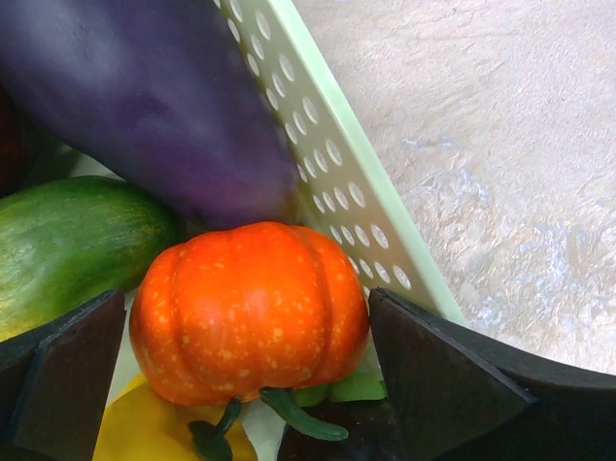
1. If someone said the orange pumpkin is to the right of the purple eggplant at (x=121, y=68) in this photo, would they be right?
Yes.
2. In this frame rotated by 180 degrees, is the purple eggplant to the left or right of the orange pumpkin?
Right.
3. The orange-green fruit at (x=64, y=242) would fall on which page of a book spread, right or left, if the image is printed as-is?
Left.
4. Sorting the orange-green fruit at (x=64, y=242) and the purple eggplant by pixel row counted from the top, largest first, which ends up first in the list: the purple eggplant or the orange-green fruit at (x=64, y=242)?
The orange-green fruit.
